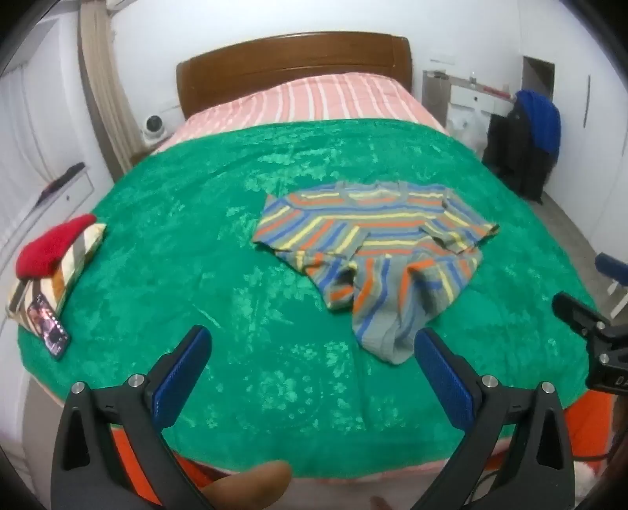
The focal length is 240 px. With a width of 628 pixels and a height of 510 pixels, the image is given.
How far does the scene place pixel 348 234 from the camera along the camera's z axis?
432mm

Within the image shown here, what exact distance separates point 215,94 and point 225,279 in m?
1.84

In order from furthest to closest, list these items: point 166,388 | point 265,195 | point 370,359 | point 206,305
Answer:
point 265,195, point 206,305, point 370,359, point 166,388

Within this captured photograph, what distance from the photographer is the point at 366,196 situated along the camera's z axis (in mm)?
525

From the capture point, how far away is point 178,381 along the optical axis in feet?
0.24

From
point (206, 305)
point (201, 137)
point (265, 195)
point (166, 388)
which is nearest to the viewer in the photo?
point (166, 388)

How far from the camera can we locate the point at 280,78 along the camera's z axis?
4.615 feet

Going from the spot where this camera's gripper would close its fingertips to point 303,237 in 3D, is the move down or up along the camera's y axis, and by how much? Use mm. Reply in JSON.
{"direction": "up", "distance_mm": 72}

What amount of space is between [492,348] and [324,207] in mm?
421

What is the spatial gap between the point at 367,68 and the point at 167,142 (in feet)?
4.98

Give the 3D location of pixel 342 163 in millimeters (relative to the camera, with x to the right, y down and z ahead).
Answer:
(91, -282, 670)

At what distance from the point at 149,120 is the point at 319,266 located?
231.9cm

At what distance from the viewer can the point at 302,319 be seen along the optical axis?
327 mm

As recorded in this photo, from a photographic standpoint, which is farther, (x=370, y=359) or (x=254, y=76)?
(x=254, y=76)

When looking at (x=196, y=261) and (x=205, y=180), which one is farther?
(x=205, y=180)

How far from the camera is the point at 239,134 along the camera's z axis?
104.3 centimetres

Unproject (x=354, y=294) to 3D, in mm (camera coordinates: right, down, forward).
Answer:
(53, 45, 296)

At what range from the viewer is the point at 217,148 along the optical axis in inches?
36.42

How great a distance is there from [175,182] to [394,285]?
789 mm

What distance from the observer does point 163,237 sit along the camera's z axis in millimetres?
497

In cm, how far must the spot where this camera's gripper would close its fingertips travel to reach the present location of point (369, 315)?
17.7

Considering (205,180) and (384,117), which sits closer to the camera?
(205,180)

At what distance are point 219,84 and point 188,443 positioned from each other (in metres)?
2.10

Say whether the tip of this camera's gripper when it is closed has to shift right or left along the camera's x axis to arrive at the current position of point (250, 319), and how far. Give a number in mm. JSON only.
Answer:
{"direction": "left", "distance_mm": 88}

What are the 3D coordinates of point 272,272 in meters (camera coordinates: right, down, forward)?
(-0.064, 0.023, 0.392)

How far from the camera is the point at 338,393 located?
25.3 cm

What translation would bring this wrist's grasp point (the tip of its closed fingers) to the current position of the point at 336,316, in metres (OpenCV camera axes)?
(0.034, 0.044, 0.193)
